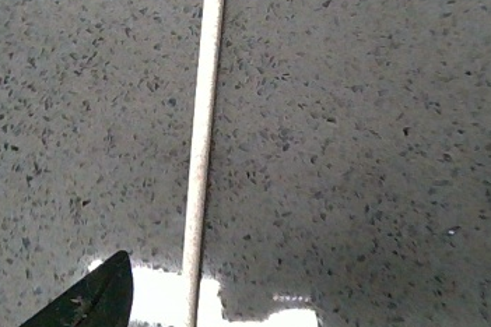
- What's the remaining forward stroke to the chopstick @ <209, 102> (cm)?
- Approx. 10.0 cm
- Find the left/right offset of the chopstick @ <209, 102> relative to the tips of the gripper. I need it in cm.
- Left 4.2 cm
